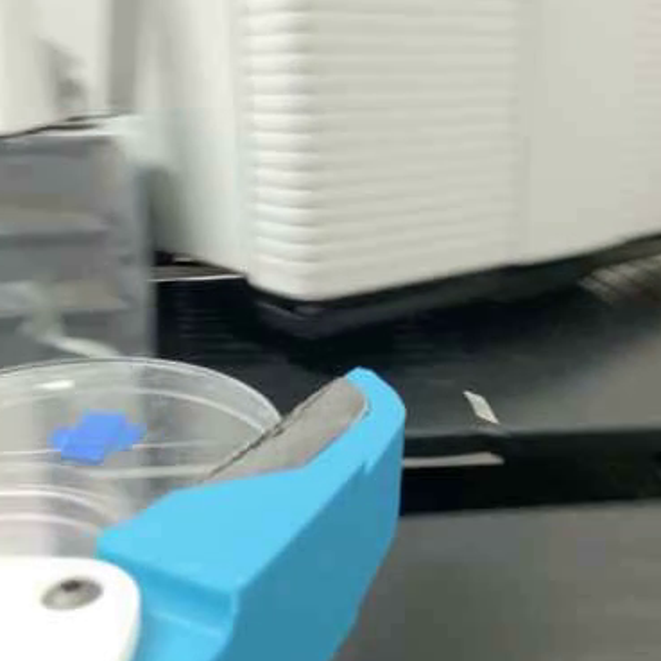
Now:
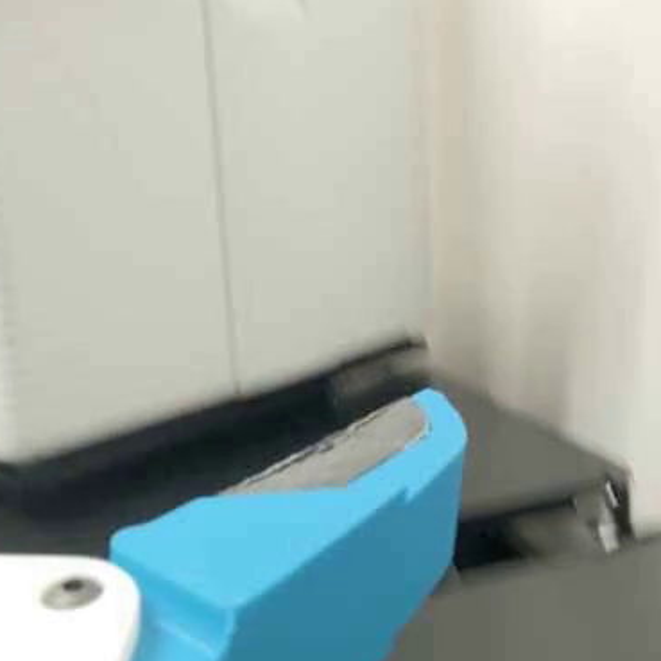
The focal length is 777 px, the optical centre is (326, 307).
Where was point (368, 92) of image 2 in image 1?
out of view
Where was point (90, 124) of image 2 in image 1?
out of view
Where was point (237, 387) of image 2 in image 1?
[515, 258]
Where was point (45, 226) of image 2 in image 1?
[354, 52]
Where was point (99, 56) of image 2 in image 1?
out of view
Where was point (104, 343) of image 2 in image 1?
[396, 188]
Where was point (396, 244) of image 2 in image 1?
out of view
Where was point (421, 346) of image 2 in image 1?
out of view
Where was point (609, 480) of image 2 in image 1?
out of view
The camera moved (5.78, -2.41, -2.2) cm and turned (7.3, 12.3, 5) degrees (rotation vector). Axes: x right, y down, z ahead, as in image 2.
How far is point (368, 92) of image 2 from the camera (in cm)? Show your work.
Same point in image 1: out of view, so can't triangulate
Depth ~ 48.9 cm
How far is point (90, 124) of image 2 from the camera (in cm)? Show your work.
Same point in image 1: out of view, so can't triangulate
Depth ~ 35.0 cm
